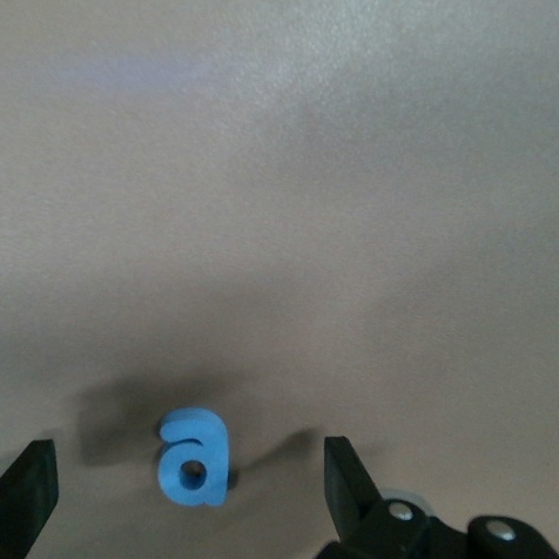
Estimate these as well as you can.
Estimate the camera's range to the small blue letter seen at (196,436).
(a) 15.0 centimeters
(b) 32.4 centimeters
a
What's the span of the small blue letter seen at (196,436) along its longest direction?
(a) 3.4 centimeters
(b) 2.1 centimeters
a
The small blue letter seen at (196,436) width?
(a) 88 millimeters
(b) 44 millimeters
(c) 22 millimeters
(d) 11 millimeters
c
